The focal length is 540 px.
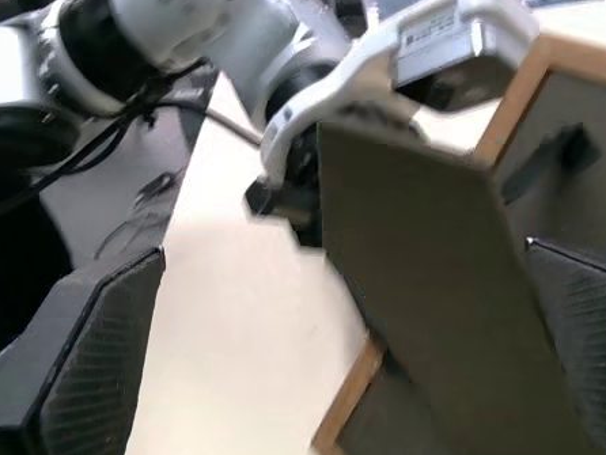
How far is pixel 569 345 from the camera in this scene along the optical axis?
8.9 centimetres

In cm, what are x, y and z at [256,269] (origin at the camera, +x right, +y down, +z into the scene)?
(-3.2, 2.9, 36.6)

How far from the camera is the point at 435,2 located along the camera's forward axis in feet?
0.65

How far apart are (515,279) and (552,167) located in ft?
0.30

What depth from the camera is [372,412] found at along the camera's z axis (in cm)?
21.6

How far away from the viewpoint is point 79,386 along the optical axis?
0.07 metres

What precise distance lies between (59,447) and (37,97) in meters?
0.28

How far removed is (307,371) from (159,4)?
207mm

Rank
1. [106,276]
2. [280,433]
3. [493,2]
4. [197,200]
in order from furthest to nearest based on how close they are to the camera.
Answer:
1. [197,200]
2. [280,433]
3. [493,2]
4. [106,276]

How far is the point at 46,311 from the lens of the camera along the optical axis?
0.07 metres

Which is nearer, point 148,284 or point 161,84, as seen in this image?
point 148,284

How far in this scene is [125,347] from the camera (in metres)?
0.08

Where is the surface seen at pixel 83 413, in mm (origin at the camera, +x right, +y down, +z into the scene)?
(-27, 23, 65)

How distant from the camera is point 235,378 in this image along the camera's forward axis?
0.986 feet

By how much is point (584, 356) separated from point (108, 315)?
0.07m

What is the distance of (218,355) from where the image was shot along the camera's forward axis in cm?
31.6

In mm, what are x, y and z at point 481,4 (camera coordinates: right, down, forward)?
(65, -81, 191)

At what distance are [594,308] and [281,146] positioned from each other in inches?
6.41

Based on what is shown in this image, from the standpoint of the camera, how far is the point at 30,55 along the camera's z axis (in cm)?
29.1

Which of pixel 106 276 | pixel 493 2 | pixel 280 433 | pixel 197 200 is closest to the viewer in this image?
pixel 106 276

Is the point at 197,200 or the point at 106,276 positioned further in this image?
the point at 197,200
